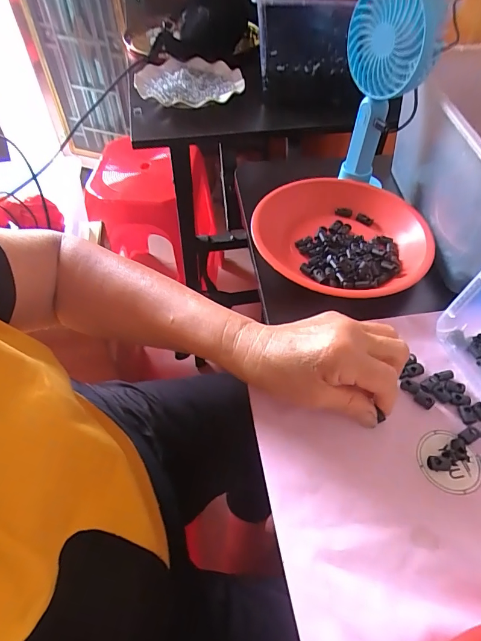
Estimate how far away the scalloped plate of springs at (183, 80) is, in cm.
69.5
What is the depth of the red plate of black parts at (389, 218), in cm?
44.2
